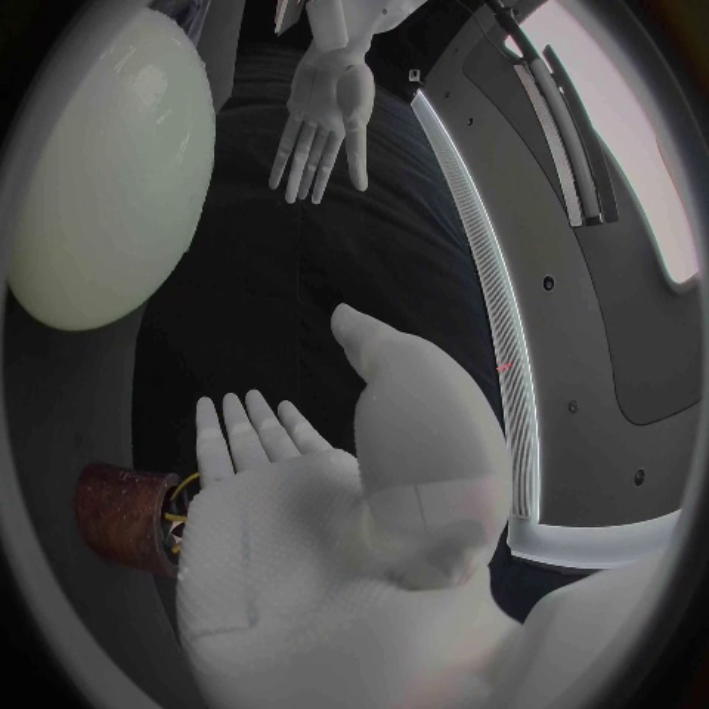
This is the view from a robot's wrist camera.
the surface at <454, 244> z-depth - 124 cm
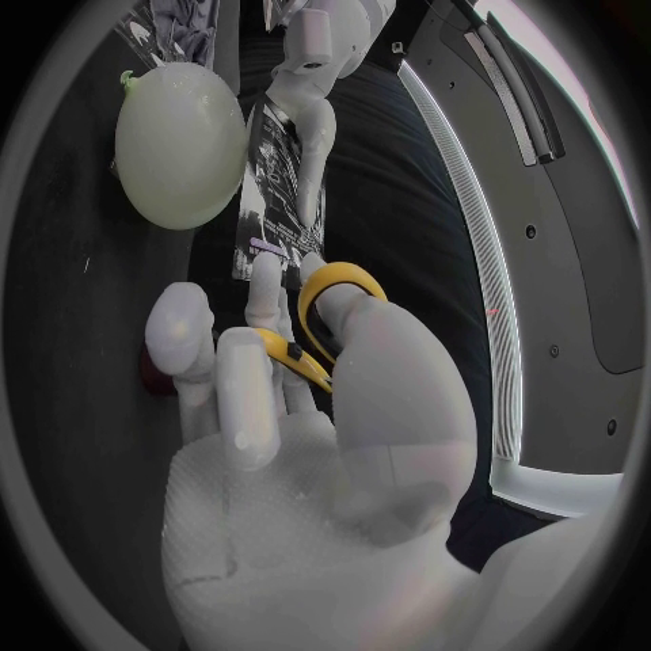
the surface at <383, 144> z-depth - 101 cm
